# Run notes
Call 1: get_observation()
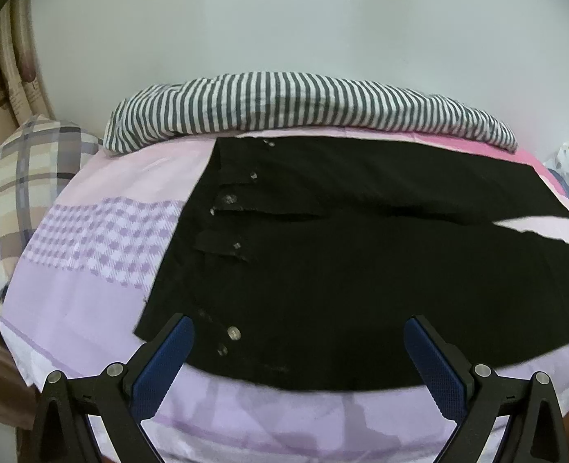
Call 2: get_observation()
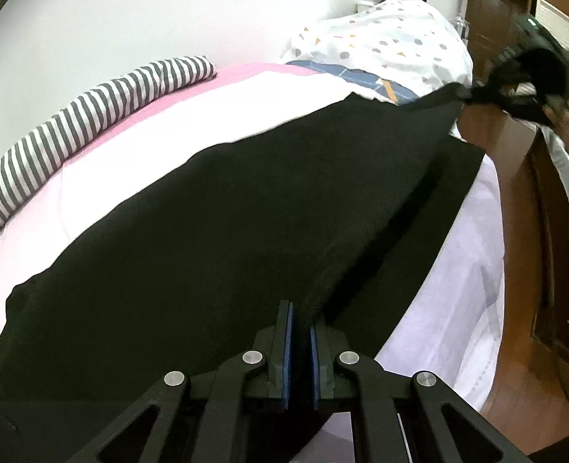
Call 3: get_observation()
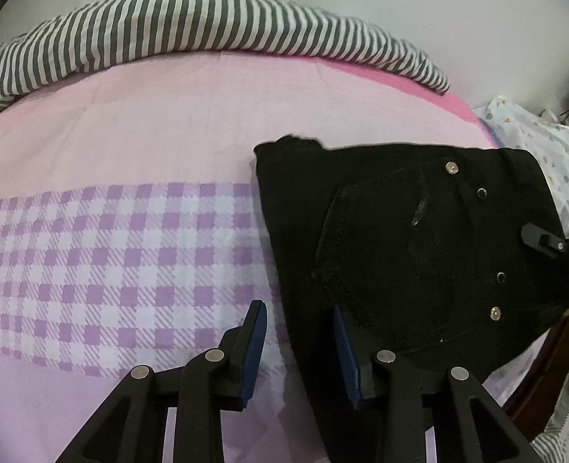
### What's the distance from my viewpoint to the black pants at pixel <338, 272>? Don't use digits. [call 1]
two hundred thirty-six millimetres

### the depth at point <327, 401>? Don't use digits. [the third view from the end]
one hundred sixty-one millimetres

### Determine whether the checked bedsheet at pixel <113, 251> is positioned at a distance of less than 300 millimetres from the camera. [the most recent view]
yes

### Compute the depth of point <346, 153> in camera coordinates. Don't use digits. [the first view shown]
three hundred seventy-five millimetres

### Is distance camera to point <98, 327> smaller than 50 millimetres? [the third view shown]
no

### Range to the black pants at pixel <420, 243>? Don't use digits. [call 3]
one hundred forty millimetres

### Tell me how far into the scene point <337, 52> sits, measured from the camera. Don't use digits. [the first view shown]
four hundred seventy-three millimetres

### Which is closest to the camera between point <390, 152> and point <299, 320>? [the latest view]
point <299, 320>

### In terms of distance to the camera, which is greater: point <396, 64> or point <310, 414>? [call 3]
point <396, 64>

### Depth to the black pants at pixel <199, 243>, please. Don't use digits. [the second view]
one hundred fifty-four millimetres

